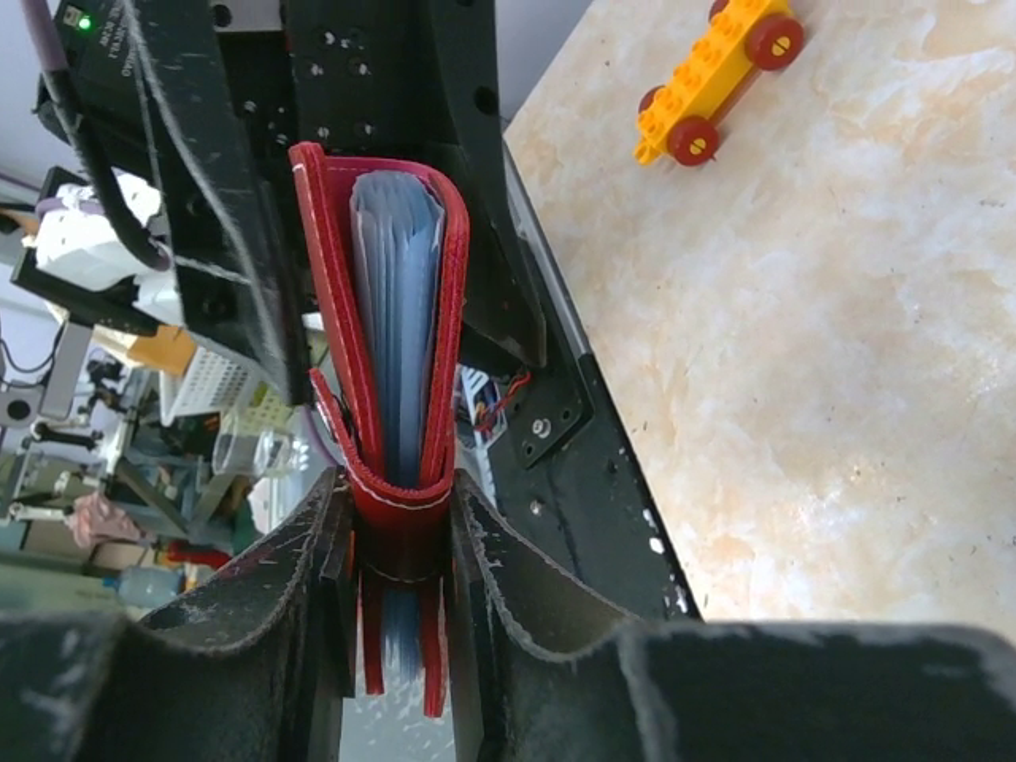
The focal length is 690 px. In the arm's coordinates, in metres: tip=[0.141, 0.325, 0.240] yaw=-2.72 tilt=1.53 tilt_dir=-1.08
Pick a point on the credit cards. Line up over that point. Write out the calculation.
Credit cards: pixel (396, 318)
Going straight down, the gripper lands at: (937, 634)
Offset right in the picture ≈ 0.035 m, ignoring height (the point only appears left of the landing spot because of the viewpoint)
Offset up in the picture ≈ 0.010 m
Picture right, in the arm's axes = (cos(yaw), sin(yaw)) = (cos(-2.72), sin(-2.72)) = (-0.912, -0.409)
Picture up, in the arm's axes = (-sin(yaw), cos(yaw)) = (0.409, -0.912)
Move = offset right · picture right + offset up · picture up = 0.035 · (-0.912, -0.409) + 0.010 · (0.409, -0.912) = (-0.028, -0.023) m
New position = tip + move = (0.141, 0.325) + (-0.028, -0.023) = (0.113, 0.302) m
Distance to move = √((-0.028)² + (-0.023)²) = 0.036 m
Lined up to begin with (within 0.02 m)? 0.036 ≥ 0.02, so no
